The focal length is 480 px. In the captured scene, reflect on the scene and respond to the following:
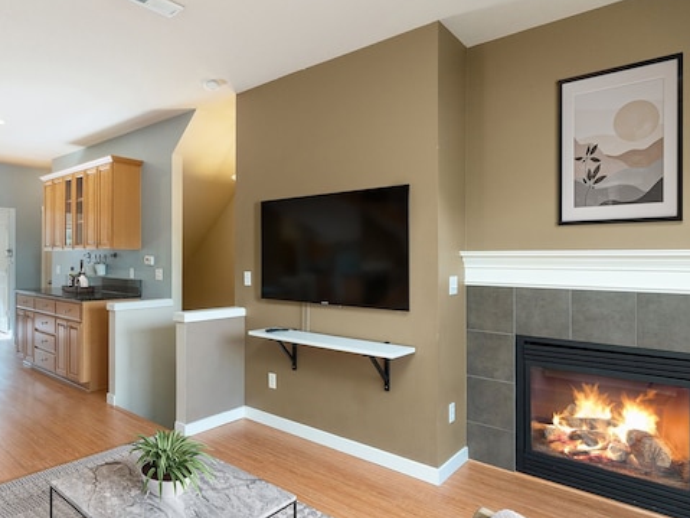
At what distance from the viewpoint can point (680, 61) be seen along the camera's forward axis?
2.63 meters

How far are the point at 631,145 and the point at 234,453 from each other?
120 inches

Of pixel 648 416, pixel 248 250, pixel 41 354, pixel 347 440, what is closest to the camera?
pixel 648 416

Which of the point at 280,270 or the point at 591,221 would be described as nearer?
the point at 591,221

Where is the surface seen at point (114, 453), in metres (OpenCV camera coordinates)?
(-1.56, 1.32, 3.08)

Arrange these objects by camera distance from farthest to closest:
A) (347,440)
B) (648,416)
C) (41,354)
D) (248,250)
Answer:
(41,354)
(248,250)
(347,440)
(648,416)

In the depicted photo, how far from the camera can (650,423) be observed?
2.76 meters

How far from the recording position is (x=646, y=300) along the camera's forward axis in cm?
272

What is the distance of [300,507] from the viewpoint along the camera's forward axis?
2.52 meters

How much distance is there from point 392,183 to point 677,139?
1.47 meters

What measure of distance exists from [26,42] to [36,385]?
3.40 meters

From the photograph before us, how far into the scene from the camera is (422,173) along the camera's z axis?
2986 mm

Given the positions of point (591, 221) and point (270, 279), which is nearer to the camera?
point (591, 221)

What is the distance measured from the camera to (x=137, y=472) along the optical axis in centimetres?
201

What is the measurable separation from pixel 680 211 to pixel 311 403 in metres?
2.50

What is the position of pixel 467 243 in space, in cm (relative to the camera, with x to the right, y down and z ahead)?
(80, -10, 328)

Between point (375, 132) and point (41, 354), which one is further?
point (41, 354)

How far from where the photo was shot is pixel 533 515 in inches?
102

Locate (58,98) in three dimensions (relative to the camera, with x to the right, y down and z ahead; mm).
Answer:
(-2512, -1401, 4011)

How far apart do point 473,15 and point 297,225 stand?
171cm

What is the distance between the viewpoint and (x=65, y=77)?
11.6ft

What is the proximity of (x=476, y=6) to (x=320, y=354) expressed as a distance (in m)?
2.38

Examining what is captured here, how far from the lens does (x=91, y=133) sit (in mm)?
5209
